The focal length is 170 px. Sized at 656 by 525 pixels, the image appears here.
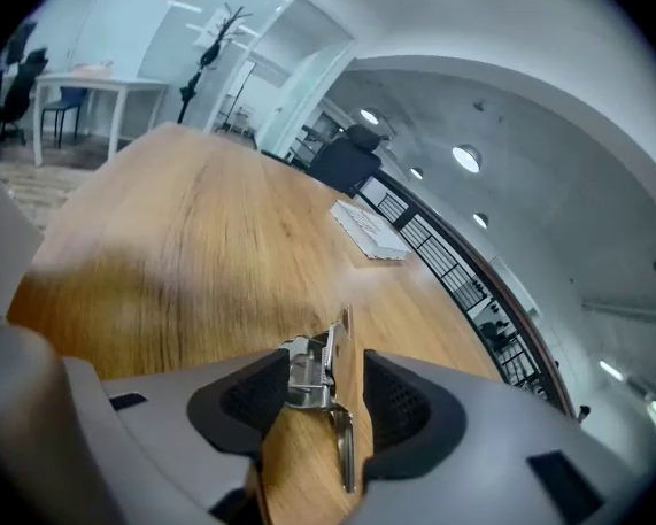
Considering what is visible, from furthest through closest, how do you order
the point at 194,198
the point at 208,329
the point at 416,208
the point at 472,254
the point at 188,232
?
the point at 416,208 > the point at 472,254 > the point at 194,198 > the point at 188,232 > the point at 208,329

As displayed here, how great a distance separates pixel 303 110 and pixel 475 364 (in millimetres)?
3050

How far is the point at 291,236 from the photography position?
0.256m

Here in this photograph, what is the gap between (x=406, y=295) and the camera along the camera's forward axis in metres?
0.354

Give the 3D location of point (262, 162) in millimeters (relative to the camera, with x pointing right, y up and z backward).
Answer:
(-175, 269, -417)

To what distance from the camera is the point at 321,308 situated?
18.9cm

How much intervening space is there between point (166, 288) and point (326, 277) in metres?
0.179

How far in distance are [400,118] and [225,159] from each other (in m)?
6.345

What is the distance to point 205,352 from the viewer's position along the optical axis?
0.096 metres

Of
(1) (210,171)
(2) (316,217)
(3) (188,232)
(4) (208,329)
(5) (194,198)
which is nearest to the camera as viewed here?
(4) (208,329)

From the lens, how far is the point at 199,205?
0.186 meters

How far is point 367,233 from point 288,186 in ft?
0.719

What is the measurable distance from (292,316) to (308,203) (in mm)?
295

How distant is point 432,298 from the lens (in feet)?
1.552

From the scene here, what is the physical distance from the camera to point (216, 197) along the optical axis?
0.708 ft

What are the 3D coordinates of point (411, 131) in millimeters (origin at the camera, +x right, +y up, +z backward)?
(2695, 4224, -4573)

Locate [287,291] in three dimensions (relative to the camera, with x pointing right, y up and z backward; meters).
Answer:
(-0.042, -0.030, -0.178)

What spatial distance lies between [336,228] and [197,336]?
0.328 metres

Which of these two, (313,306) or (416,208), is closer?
(313,306)

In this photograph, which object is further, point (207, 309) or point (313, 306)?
point (313, 306)

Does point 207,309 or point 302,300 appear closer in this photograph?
point 207,309

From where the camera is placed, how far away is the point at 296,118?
82.46 inches

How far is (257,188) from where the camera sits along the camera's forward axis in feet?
0.986
